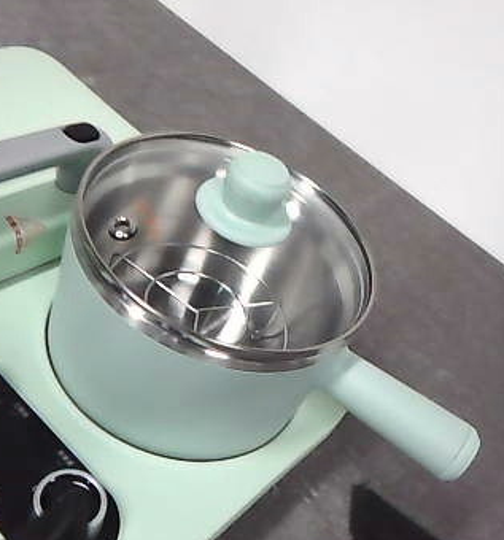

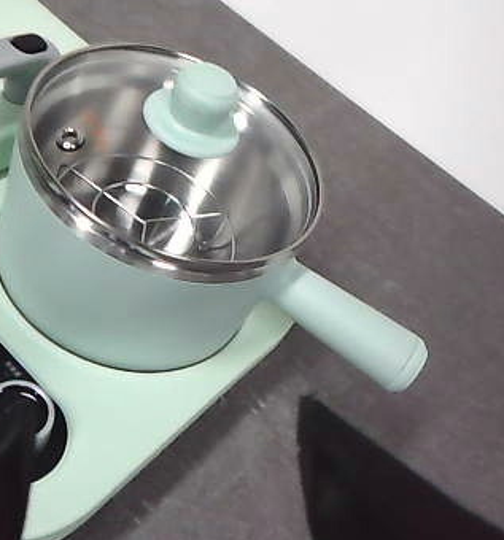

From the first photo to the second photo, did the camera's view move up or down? down
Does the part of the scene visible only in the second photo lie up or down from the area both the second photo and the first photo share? down
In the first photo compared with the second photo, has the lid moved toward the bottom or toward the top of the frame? toward the bottom
